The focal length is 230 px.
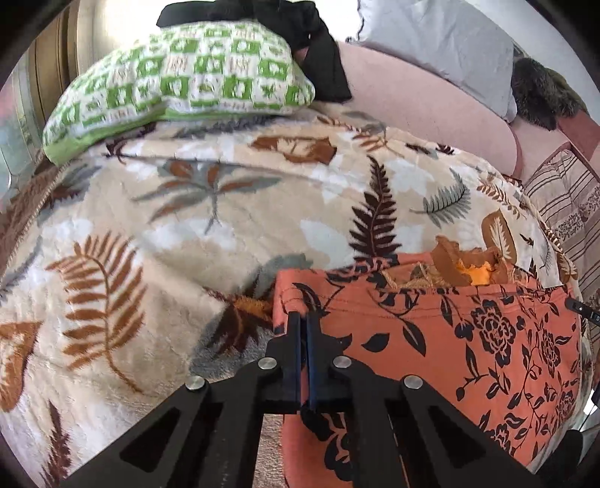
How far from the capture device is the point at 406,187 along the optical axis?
1.040ft

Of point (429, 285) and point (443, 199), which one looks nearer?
point (429, 285)

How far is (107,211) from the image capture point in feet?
0.658

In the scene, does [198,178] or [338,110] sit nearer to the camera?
[198,178]

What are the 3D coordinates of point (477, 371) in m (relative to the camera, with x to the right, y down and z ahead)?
(0.147, 0.093, 0.130)

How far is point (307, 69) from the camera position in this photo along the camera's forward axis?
1.176 feet

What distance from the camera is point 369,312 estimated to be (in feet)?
0.496

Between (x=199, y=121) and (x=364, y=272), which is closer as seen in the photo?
(x=364, y=272)

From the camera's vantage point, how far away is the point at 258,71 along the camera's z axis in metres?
0.252

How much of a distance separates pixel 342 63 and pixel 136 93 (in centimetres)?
40.3

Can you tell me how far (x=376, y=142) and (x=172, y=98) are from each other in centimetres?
36.2

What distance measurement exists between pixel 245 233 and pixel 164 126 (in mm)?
283

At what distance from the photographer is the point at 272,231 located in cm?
22.1

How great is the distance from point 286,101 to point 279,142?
7.5 cm

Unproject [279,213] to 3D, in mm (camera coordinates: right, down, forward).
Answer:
(-21, -47, 237)

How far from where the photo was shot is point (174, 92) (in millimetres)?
236

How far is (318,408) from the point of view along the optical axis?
0.065 metres
